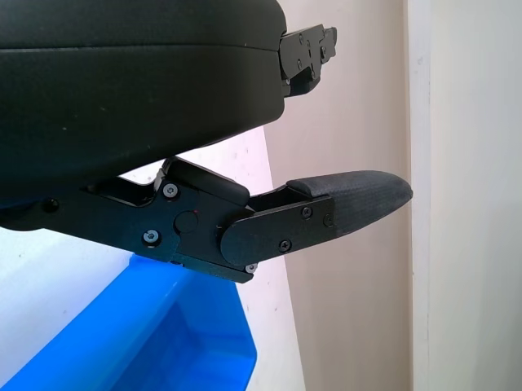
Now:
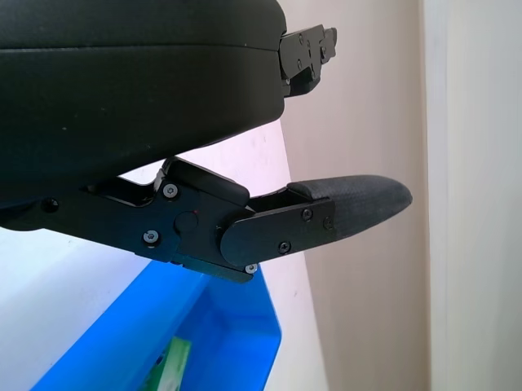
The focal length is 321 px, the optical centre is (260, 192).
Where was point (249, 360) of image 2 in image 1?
[220, 384]
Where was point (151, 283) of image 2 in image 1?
[113, 298]
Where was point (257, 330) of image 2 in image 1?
[230, 351]
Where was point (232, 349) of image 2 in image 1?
[202, 371]
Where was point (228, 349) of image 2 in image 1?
[198, 370]
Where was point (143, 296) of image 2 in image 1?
[102, 314]
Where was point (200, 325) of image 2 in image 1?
[168, 344]
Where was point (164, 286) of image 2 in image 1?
[127, 302]
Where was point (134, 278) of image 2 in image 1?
[96, 292]
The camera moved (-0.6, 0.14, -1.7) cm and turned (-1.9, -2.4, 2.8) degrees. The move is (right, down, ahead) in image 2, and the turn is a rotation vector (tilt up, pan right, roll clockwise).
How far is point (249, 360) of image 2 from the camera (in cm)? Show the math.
In image 1: (220, 384)
Lens distortion: small
Corrected for the turn = (220, 384) rotated by (1.9, 2.4, -2.8) degrees = (243, 371)
Parallax in y = 371 - 360 = 11 px
Pixels from centre = 371 - 192 = 179 px
Depth = (focal length · move down - pixels from centre · move ahead) / parallax = (321 · 0.14 - 179 · (-1.7)) / 11 = (44.94 - (-304.3)) / 11 = 349.24 / 11 = 31.7 cm
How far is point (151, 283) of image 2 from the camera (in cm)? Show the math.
In image 1: (113, 298)
Lens distortion: small
Corrected for the turn = (113, 298) rotated by (1.9, 2.4, -2.8) degrees = (135, 291)
Parallax in x = 135 - 151 = -16 px
Pixels from centre = 135 - 260 = -125 px
Depth = (focal length · move right - pixels from centre · move ahead) / parallax = (321 · (-0.6) - (-125) · (-1.7)) / (-16) = (-192.6 - 212.5) / (-16) = -405.1 / (-16) = 25.3 cm
